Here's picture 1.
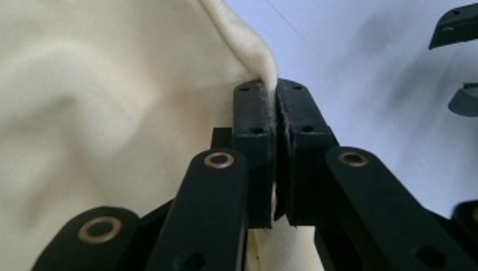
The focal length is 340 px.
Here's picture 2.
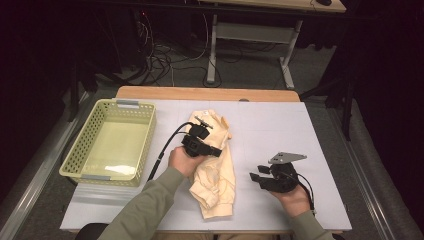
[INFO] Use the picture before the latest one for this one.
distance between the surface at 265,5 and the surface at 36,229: 19 cm
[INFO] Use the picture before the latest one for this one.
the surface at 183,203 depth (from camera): 7 cm
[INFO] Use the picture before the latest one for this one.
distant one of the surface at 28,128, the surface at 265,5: the surface at 265,5
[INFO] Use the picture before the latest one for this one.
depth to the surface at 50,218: 14 cm
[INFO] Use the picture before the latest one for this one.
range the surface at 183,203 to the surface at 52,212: 10 cm
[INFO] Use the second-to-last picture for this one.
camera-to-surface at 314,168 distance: 9 cm
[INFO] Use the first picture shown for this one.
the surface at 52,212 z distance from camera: 14 cm
